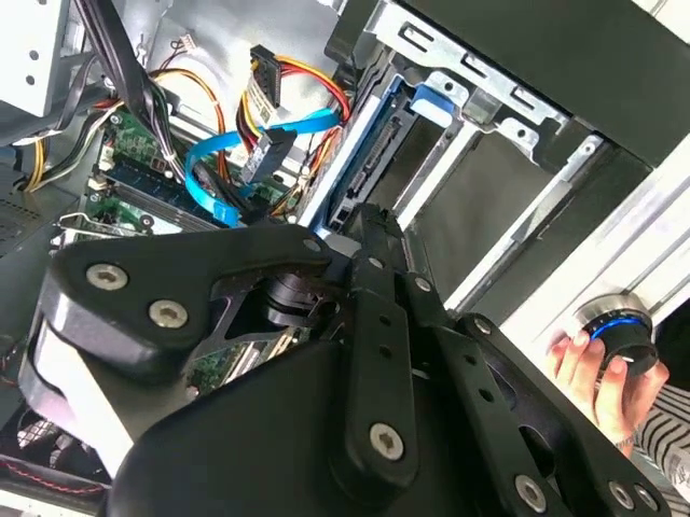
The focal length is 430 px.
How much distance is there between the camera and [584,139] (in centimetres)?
16.0

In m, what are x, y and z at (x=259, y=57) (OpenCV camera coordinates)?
(-0.036, -0.087, 0.185)

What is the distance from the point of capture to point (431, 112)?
163 mm

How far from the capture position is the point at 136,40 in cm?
24.5

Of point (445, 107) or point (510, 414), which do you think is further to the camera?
point (445, 107)

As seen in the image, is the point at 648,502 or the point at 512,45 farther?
the point at 512,45

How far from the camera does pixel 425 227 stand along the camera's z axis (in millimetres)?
339

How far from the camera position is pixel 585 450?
0.281 ft

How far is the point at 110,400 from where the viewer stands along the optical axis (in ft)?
0.204

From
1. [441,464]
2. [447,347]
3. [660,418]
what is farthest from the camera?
[660,418]

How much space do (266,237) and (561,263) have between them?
0.448ft

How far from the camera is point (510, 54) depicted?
0.466ft

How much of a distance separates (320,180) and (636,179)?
0.427 feet

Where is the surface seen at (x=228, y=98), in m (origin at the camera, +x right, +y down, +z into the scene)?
(-0.086, -0.118, 0.319)

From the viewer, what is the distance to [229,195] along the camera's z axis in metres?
0.281

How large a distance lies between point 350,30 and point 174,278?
0.359 feet

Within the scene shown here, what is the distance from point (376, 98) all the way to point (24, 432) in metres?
0.360

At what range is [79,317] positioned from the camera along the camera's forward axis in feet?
0.210

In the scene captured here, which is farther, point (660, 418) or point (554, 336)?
point (660, 418)

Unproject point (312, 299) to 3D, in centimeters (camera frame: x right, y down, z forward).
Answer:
(-0.8, 1.1, 10.9)

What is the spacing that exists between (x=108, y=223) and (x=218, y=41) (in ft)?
0.562

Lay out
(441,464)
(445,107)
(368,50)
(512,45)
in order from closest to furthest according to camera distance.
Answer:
(441,464) < (512,45) < (445,107) < (368,50)

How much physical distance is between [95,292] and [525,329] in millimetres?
433
